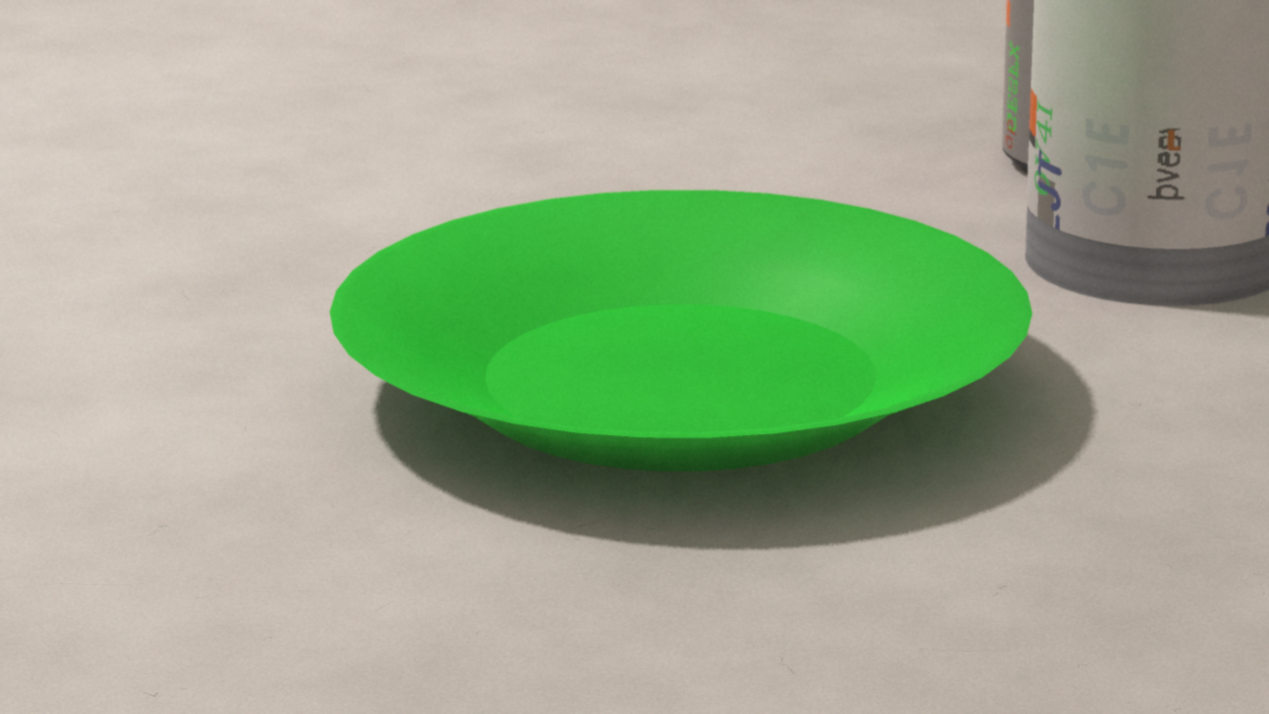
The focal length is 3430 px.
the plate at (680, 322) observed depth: 82.9 centimetres.
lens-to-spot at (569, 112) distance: 100.1 centimetres.
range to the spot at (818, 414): 77.5 centimetres.
